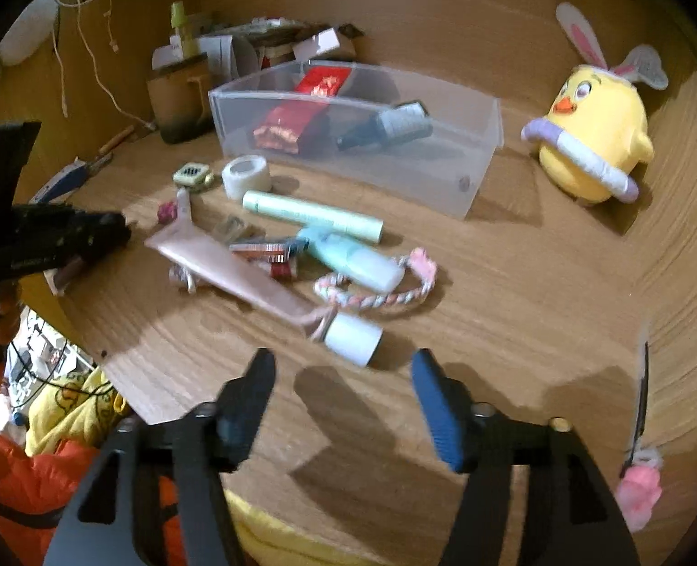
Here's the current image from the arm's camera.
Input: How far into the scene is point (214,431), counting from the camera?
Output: It's about 65 millimeters away.
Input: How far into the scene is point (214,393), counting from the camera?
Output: It's about 124 millimeters away.
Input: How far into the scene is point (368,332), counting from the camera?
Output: It's about 125 millimeters away.
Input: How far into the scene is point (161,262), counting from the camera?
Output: It's about 175 millimeters away.
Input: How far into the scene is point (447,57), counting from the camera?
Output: It's about 293 millimeters away.
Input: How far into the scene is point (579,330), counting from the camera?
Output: It's about 150 millimeters away.
